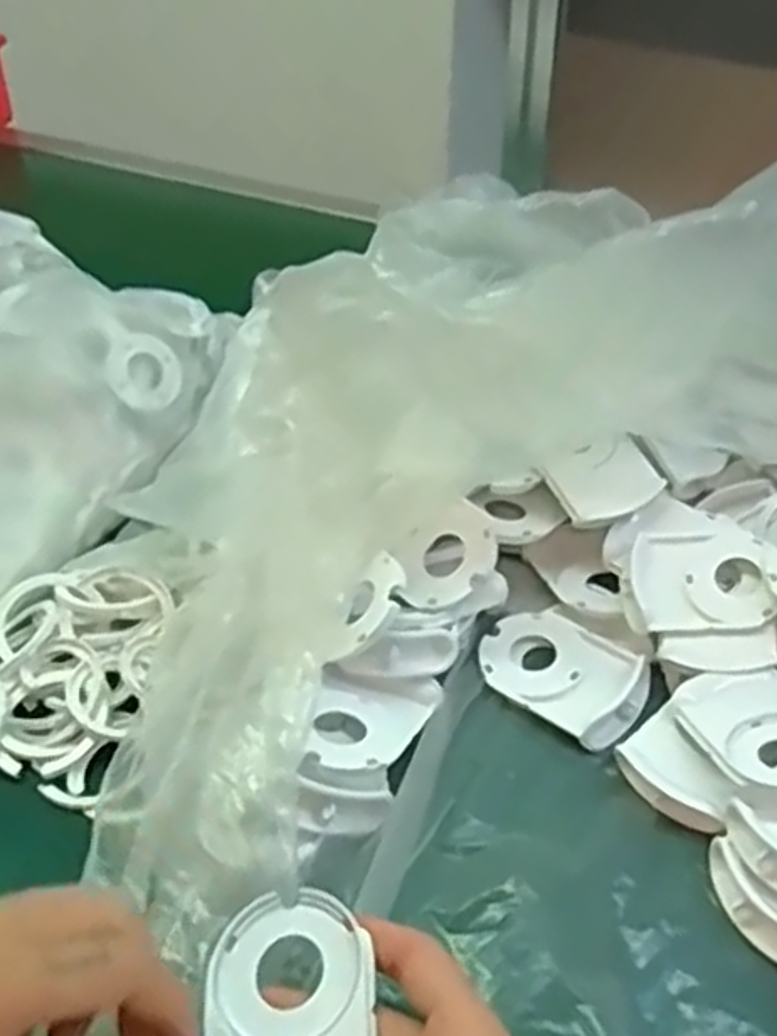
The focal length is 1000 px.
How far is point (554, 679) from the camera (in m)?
0.49
